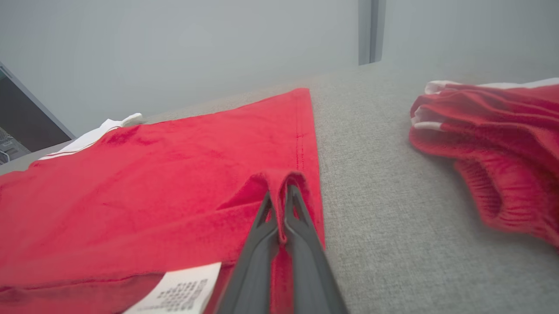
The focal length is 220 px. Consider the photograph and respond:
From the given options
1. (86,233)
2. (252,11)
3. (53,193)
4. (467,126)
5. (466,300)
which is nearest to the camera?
(466,300)

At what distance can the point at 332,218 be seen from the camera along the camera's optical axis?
0.142 meters

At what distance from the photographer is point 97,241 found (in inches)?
6.43

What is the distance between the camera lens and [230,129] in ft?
0.769

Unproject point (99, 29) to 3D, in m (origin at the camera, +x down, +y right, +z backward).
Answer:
(-0.354, -0.439, -0.504)

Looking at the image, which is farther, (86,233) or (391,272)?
(86,233)

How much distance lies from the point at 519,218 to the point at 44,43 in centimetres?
88.6

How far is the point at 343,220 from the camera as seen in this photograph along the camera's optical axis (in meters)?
0.139

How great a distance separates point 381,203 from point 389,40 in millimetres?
581

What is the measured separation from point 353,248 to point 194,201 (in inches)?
4.67

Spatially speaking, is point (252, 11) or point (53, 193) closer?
point (53, 193)

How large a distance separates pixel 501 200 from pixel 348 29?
568 mm

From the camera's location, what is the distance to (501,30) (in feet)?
1.678

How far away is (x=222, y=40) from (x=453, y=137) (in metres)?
0.571

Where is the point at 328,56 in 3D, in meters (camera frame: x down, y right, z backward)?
(-0.317, 0.131, -0.572)

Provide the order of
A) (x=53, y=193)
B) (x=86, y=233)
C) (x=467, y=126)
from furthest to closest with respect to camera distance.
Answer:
(x=53, y=193), (x=86, y=233), (x=467, y=126)

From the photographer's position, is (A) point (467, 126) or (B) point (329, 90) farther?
(B) point (329, 90)

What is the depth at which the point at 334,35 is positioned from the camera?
53.8 cm

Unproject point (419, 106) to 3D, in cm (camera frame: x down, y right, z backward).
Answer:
(-5.4, 11.0, -16.8)

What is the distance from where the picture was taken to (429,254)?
0.384ft

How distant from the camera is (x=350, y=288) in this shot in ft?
0.372

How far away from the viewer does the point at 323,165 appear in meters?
0.176

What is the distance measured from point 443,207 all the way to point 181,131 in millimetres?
260
